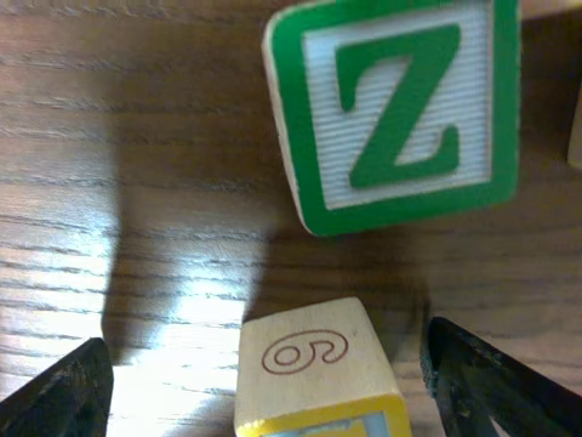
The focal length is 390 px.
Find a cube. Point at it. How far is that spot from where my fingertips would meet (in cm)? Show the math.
Where the fingertips would meet: pixel (253, 361), depth ~ 9.5 cm
Cube: pixel (315, 380), depth ~ 7.2 cm
Forward = object depth - fingertip depth = 7.2 - 9.5 = -2.3 cm
Right of the fingertips ~ 1.1 cm
Down from the fingertips ~ -0.5 cm
Straight-line distance = sqrt(forward**2 + right**2 + down**2) = sqrt((-2.3)**2 + 1.1**2 + (-0.5)**2) = 2.6 cm
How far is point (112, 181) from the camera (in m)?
0.084
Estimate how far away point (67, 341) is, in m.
0.099
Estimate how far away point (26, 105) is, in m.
0.078
